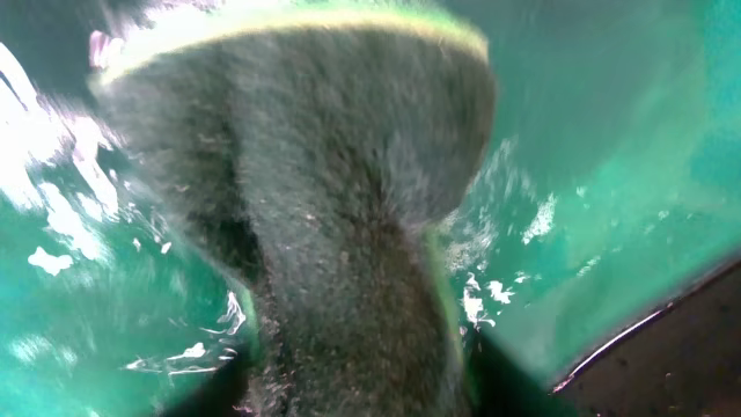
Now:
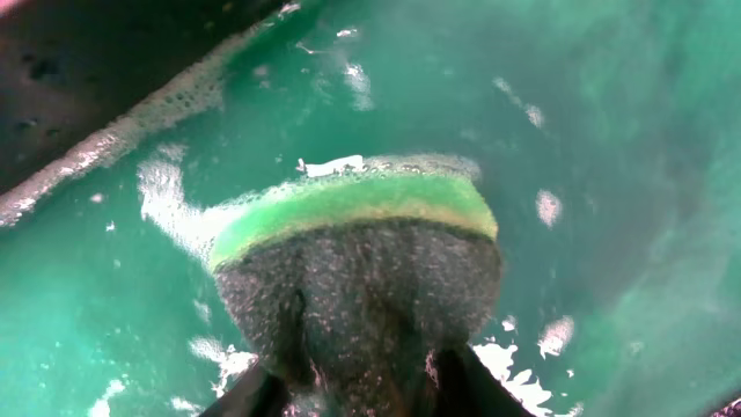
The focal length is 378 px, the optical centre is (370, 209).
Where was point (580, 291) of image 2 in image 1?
[556, 159]
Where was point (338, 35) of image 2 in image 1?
out of view
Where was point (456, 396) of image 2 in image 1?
on the gripper
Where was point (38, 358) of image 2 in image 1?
out of view
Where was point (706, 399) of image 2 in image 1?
[671, 276]
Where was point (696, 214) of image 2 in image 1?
[691, 64]
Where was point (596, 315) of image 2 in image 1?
[572, 189]
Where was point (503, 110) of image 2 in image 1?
out of view
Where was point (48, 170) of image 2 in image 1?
out of view
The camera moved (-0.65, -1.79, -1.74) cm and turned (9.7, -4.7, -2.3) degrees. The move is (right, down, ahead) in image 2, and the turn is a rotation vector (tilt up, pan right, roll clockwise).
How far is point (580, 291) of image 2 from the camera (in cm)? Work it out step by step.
In image 1: (556, 159)
Lens distortion: small
Corrected for the turn = (556, 159) rotated by (-9.7, 4.7, 2.3) degrees = (596, 231)
Shift in y = 231 - 291 = -60 px
Pixels from centre = 231 - 209 = 22 px
Depth = (focal length * move down - pixels from centre * move ahead) / shift = (378 * (-1.79) - 22 * (-1.74)) / (-60) = (-676.62 - (-38.28)) / (-60) = -638.34 / (-60) = 10.6 cm
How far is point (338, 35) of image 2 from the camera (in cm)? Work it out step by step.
In image 1: out of view, so can't triangulate
Depth by eye: about 7.8 cm
